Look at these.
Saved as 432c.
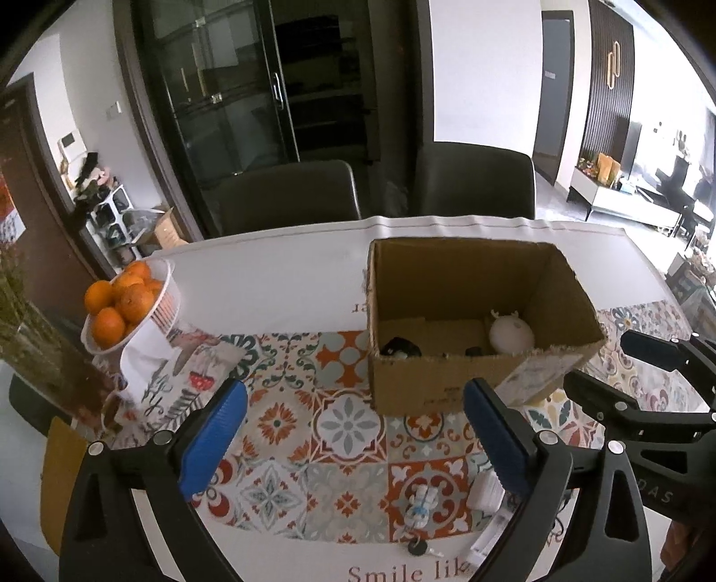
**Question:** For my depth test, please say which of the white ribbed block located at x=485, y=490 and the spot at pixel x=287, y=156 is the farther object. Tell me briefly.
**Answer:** Looks like the spot at pixel x=287, y=156.

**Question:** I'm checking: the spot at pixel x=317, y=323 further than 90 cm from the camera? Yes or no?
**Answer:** No

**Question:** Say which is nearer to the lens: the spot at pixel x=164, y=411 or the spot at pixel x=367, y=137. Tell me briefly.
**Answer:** Should be the spot at pixel x=164, y=411.

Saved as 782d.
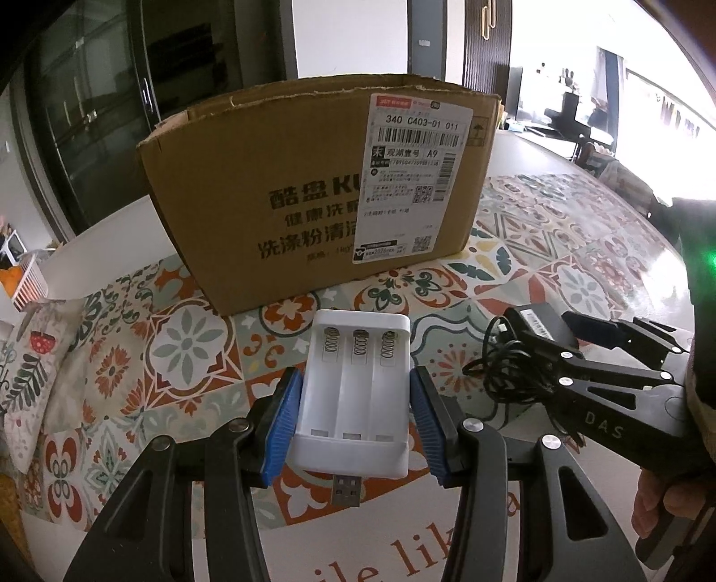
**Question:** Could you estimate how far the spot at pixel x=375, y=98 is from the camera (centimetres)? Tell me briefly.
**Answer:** The depth is 12.0 cm.

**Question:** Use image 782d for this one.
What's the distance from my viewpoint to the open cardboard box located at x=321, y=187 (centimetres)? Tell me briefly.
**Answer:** Close to 15.5 cm.

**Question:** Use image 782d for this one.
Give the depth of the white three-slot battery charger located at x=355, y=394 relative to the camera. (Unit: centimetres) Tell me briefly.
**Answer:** Roughly 11.4 cm from the viewpoint.

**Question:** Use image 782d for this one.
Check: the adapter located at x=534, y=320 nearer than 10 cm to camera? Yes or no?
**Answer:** No

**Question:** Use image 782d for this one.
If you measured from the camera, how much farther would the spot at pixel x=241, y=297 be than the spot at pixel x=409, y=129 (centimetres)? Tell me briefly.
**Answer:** It's 5.8 cm farther away.

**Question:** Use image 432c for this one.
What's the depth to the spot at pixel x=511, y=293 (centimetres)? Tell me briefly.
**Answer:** It's about 33.9 cm away.

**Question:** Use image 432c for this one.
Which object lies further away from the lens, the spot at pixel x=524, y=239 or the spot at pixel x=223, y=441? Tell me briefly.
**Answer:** The spot at pixel x=524, y=239, by depth.

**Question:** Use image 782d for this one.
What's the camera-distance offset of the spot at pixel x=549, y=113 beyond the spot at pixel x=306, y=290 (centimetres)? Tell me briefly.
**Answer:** The spot at pixel x=549, y=113 is 204.8 cm farther back.

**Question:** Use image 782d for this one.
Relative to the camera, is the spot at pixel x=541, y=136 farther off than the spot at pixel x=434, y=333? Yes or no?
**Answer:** Yes

